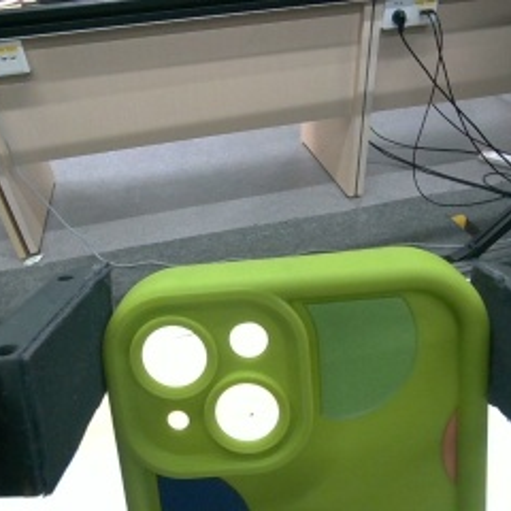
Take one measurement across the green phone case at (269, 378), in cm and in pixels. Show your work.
Real span ~ 6.6 cm
Edges: (107, 378), (486, 378)
Span in pixels = 486 - 107 = 379 px
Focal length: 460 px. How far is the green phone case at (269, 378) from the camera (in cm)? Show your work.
Depth = focal length * real span / span in pixels = 460 * 6.6 / 379 = 8.0 cm
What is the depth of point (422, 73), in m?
1.52
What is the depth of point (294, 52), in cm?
141.8
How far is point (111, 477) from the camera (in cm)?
26.8
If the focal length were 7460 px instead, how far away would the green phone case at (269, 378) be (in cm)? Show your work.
Depth = focal length * real span / span in pixels = 7460 * 6.6 / 379 = 129.9 cm
